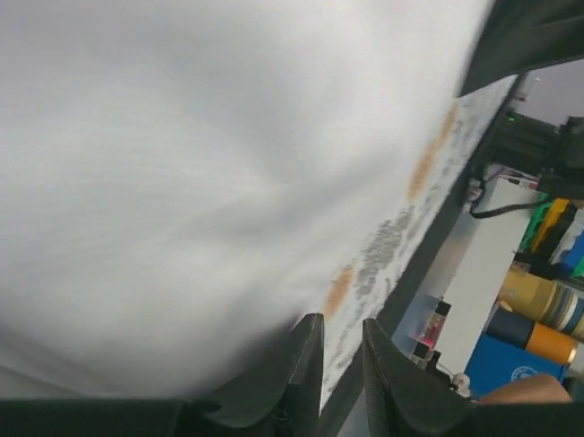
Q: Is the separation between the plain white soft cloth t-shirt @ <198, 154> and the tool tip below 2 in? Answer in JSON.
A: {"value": false}
